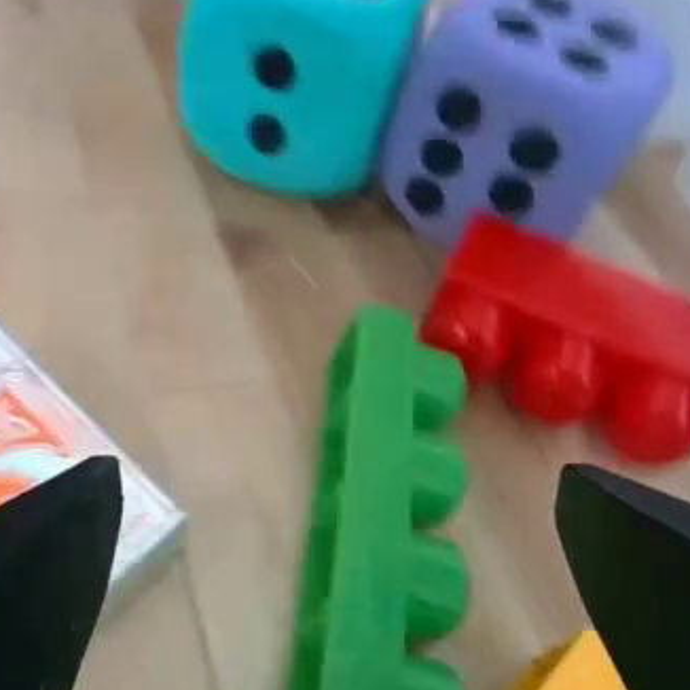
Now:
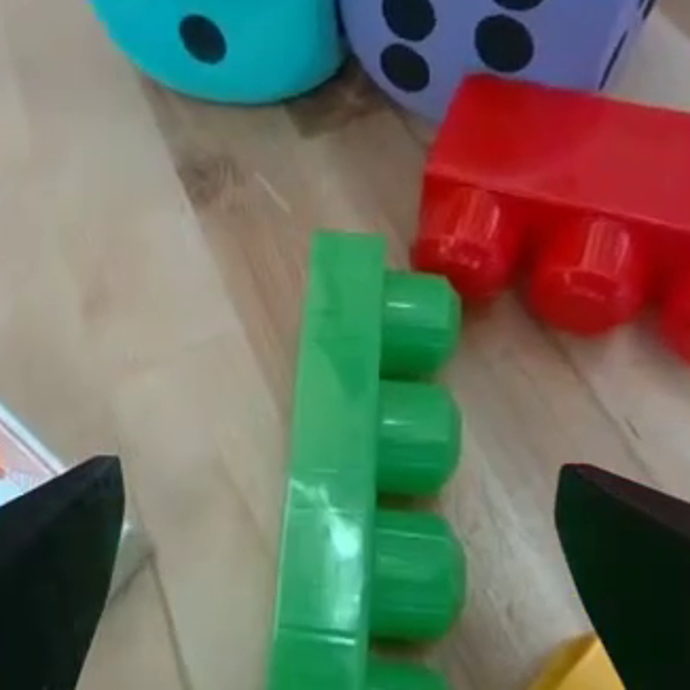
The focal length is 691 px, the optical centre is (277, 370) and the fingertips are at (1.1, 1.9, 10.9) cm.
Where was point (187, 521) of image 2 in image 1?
[218, 527]
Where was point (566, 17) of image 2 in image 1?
[565, 187]
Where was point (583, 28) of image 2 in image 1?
[574, 198]
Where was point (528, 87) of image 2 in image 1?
[523, 231]
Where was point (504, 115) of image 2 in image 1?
[506, 246]
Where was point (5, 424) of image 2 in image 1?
[70, 411]
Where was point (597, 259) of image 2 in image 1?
[572, 364]
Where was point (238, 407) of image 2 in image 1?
[265, 439]
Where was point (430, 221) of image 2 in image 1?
[449, 313]
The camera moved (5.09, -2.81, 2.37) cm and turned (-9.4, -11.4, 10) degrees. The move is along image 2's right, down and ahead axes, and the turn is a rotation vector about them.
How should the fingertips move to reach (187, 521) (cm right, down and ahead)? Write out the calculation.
In image 1: (218, 527)
Lens distortion: small
Without the rotation = (218, 527) rotated by (9.4, 11.4, -10) degrees = (373, 408)
Shift in x = 373 - 187 = 186 px
Pixels from centre = 373 - 277 = 96 px
Depth = (focal length * move right - pixels from centre * move ahead) / shift = (691 * 5.09 - 96 * 2.37) / 186 = (3517.19 - 227.52) / 186 = 3289.67 / 186 = 17.7 cm
Right of the camera = (x - centre x) * depth / focal length = (187 - 277) * 17.7 / 691 = -2.3 cm
Down from the camera = (y - centre y) * depth / focal length = (521 - 370) * 17.7 / 691 = 3.9 cm
From the fingertips = (right, down, depth) - fingertips = (-2.3, 3.9, 17.7) - (1.1, 1.9, 10.9) = (-3.4, 2.0, 6.8) cm
Between the fingers? no
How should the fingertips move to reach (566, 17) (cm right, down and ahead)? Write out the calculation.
In image 1: (565, 187)
Lens distortion: small
Without the rotation = (565, 187) rotated by (9.4, 11.4, -10) degrees = (716, -41)
Shift in x = 716 - 566 = 150 px
Pixels from centre = 716 - 277 = 439 px
Depth = (focal length * move right - pixels from centre * move ahead) / shift = (691 * 5.09 - 439 * 2.37) / 150 = (3517.19 - 1040.43) / 150 = 2476.76 / 150 = 16.5 cm
Right of the camera = (x - centre x) * depth / focal length = (566 - 277) * 16.5 / 691 = 6.9 cm
Down from the camera = (y - centre y) * depth / focal length = (17 - 370) * 16.5 / 691 = -8.4 cm
From the fingertips = (right, down, depth) - fingertips = (6.9, -8.4, 16.5) - (1.1, 1.9, 10.9) = (5.8, -10.3, 5.6) cm
Between the fingers? no
